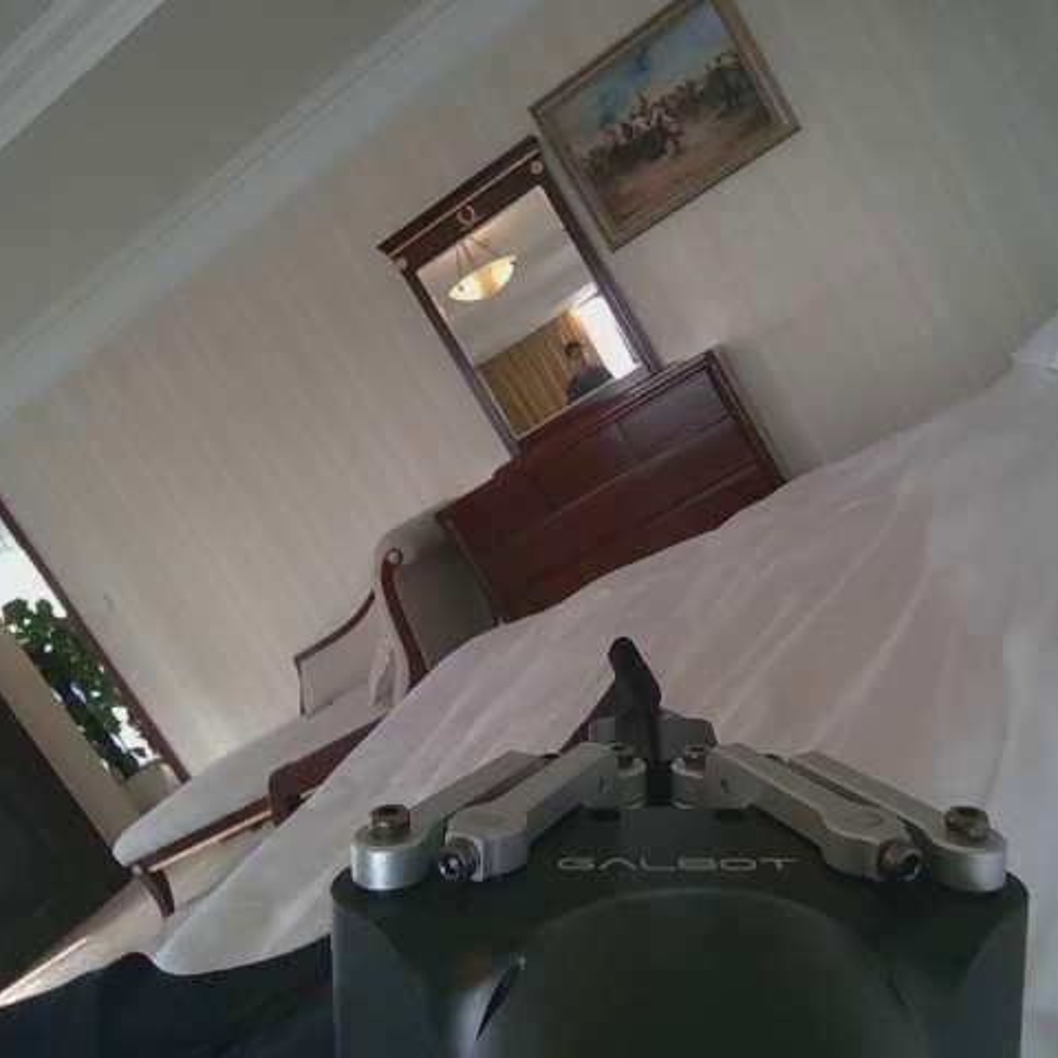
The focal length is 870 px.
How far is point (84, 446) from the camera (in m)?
3.931
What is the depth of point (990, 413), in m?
1.115
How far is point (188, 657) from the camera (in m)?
4.108
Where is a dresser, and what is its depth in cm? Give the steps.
Location: (646, 468)
Edges: (464, 555), (748, 418)
Apparent size = sqrt((748 - 464)**2 + (555 - 418)**2) = 315 px
Physical size ~ 114.3 cm
Depth = focal length * physical size / apparent size = 870 * 114.3 / 315 = 315.7 cm
